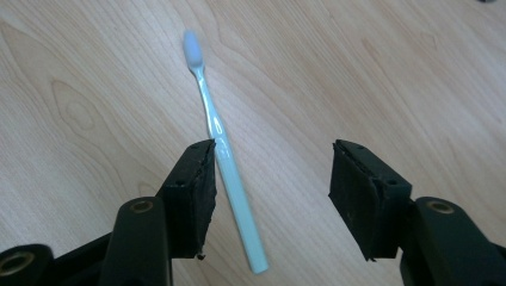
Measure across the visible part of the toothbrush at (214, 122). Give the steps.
Actual size ≈ 18.8 cm
Edges: (186, 33), (261, 270)
Size in the image = √((261 - 186)² + (270 - 33)²) = 249 px
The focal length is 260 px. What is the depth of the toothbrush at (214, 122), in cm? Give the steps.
Distance from the camera = focal length × actual size / size in the image = 260 × 18.8 / 249 = 19.6 cm
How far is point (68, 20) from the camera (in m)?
0.194
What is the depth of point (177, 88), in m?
0.199
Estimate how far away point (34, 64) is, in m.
0.185
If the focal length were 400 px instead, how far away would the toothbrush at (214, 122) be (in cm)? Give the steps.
Distance from the camera = focal length × actual size / size in the image = 400 × 18.8 / 249 = 30.2 cm
